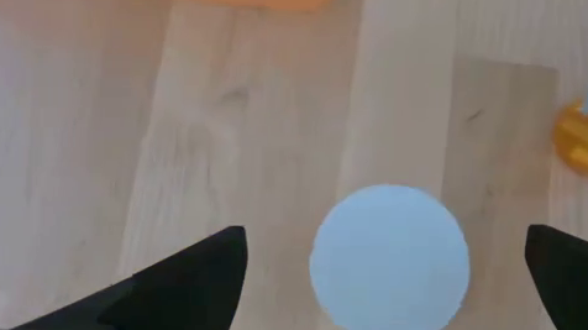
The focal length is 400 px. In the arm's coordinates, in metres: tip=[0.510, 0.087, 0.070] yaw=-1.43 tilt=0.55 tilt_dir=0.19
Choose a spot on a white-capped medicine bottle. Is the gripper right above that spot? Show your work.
White-capped medicine bottle: pixel (389, 263)
Spot straight below the gripper: (389, 245)
Error right in the image ≈ 0.000 m
Error up in the image ≈ -0.005 m
Image right, in the arm's axes = (cos(yaw), sin(yaw)) = (cos(-1.43), sin(-1.43)) = (0.140, -0.990)
Image up, in the arm's axes = (-sin(yaw), cos(yaw)) = (0.990, 0.140)
Move = error right × image right + error up × image up = 0.000 × (0.140, -0.990) + (-0.005) × (0.990, 0.140) = (-0.005, -0.001) m
Target = tip + move = (0.510, 0.087) + (-0.005, -0.001) = (0.505, 0.086) m
Distance to move = √((-0.005)² + (-0.001)²) = 0.005 m
Lined up (within 0.02 m)? 0.005 < 0.02, so yes
